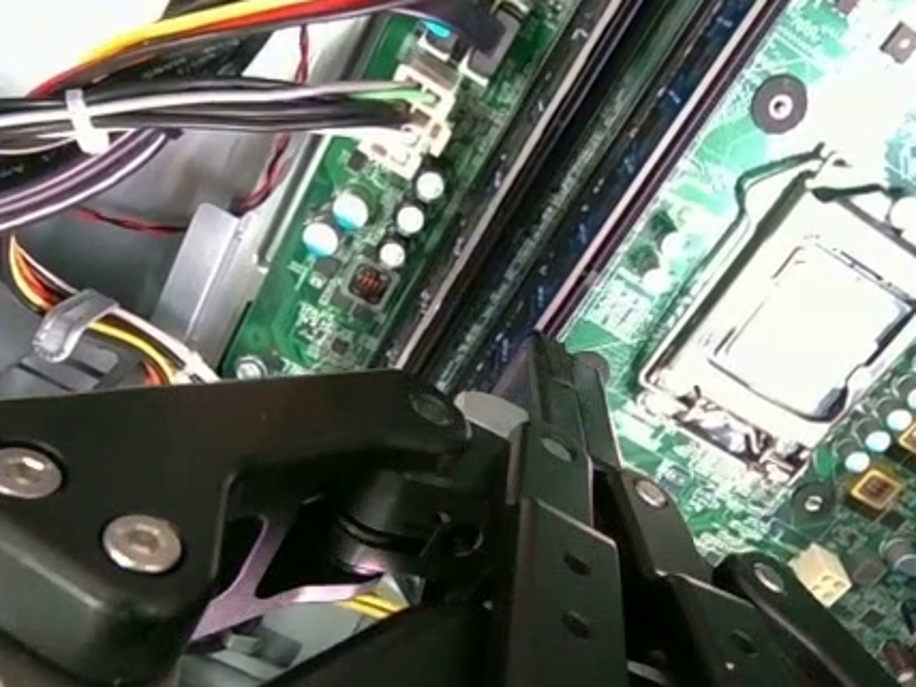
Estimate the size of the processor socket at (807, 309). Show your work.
True size ≈ 6.6 cm
Edge pixels: (695, 431), (887, 224)
Size in the image = √((887 - 695)² + (431 - 224)²) = 282 px
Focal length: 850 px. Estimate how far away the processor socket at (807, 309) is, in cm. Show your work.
Depth = focal length × true size / size in the image = 850 × 6.6 / 282 = 19.9 cm
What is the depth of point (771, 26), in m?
0.170
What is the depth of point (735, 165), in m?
0.189
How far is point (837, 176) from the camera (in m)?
0.191
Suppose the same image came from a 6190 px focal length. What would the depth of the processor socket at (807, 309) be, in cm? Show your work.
Depth = focal length × true size / size in the image = 6190 × 6.6 / 282 = 144.9 cm
